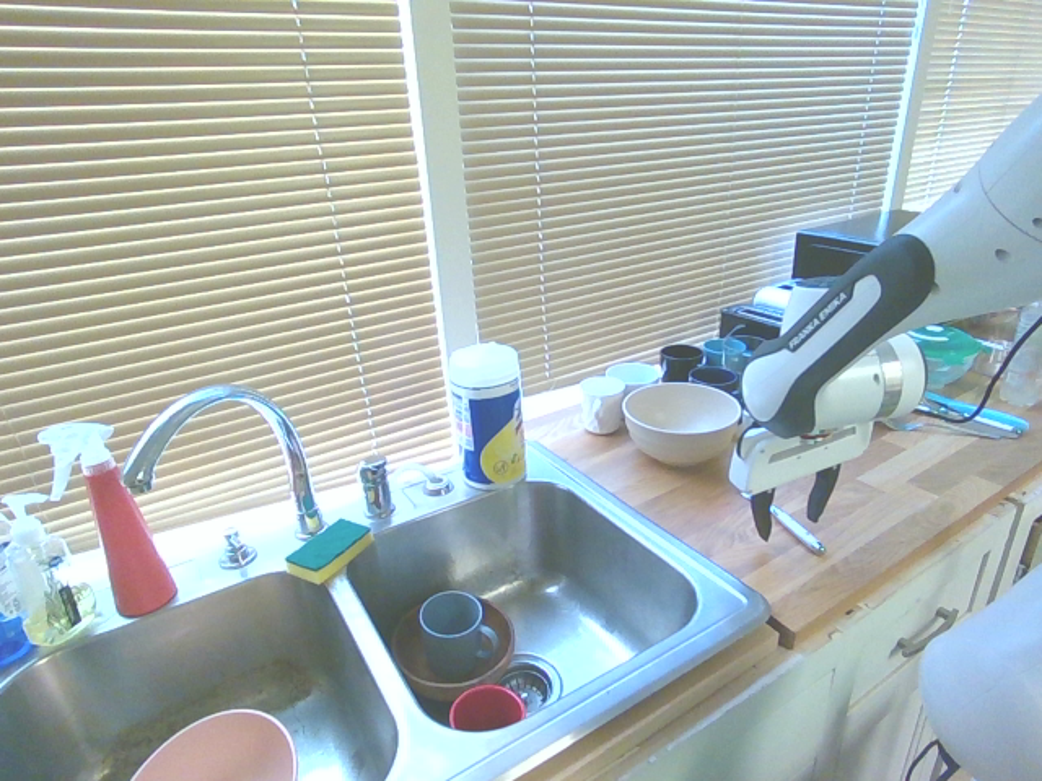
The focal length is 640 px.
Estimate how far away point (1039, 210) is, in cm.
40.9
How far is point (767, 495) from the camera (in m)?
0.805
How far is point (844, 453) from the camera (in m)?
0.818
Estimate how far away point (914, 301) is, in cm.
48.2
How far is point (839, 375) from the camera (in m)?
0.569
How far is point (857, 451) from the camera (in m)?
0.827
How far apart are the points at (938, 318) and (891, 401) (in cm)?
15.7
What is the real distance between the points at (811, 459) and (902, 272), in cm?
37.1
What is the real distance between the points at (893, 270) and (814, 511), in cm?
47.6
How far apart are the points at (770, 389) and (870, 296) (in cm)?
14.0
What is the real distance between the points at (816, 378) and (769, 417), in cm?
7.2
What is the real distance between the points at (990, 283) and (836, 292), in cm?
11.0
